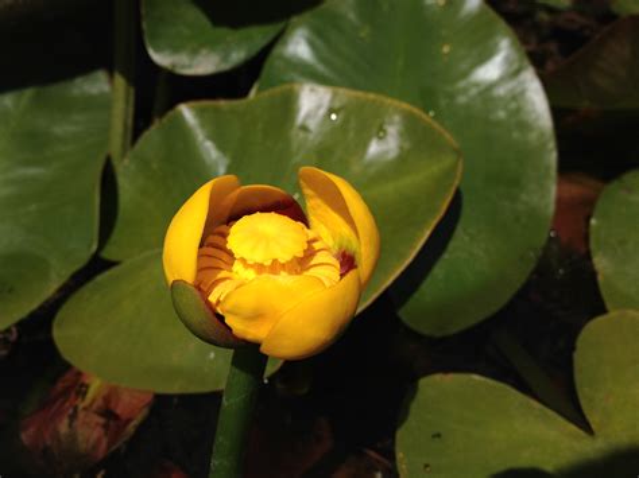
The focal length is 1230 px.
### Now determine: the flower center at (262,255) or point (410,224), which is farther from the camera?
point (410,224)

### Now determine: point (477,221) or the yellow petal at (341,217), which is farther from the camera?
point (477,221)

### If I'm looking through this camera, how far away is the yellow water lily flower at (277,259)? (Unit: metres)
approximately 0.222 m

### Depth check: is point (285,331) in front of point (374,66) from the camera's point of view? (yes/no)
yes

